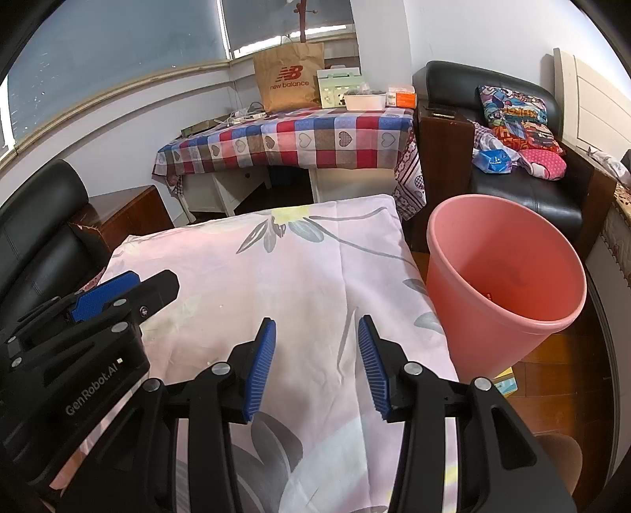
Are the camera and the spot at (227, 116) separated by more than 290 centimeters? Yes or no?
no
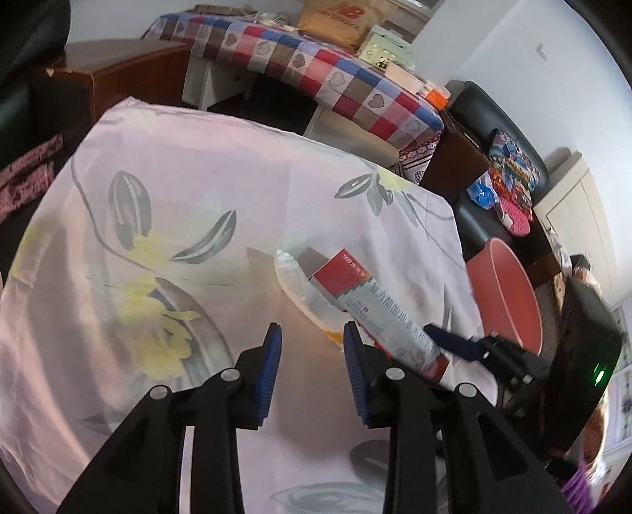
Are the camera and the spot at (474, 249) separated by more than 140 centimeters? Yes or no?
no
